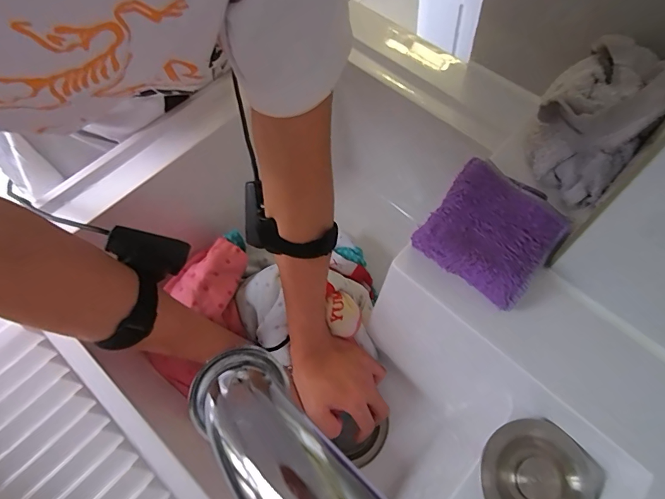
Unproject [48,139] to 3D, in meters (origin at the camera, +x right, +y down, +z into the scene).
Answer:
(-0.308, -0.121, 0.477)

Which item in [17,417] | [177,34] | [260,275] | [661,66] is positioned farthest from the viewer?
[260,275]

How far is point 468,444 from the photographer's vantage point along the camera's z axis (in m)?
0.45

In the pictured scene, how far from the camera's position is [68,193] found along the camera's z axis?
461mm

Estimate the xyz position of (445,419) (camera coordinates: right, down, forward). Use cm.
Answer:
(14.0, 20.9, 47.9)

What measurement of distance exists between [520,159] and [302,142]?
0.26m

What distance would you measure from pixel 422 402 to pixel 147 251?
0.36 meters

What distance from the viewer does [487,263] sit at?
11.55 inches

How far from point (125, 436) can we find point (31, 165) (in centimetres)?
30.8

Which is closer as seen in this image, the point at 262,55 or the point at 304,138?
the point at 262,55

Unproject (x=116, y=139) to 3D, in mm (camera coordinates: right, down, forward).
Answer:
(-249, -128, 498)

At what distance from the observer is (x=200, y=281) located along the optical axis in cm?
48.8

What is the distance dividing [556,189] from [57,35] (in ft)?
1.18

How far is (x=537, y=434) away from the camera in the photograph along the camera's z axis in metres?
0.30

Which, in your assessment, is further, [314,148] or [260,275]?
[260,275]

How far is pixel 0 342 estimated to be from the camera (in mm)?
409

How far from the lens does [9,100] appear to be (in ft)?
0.71

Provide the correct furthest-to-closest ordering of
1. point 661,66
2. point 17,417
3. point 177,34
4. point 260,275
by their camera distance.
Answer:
point 260,275 → point 17,417 → point 661,66 → point 177,34

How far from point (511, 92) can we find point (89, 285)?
1.546 ft

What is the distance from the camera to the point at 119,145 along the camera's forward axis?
1.623 feet

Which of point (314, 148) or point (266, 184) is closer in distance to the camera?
point (314, 148)

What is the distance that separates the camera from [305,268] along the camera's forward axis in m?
0.38

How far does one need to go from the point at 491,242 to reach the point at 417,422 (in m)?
0.31
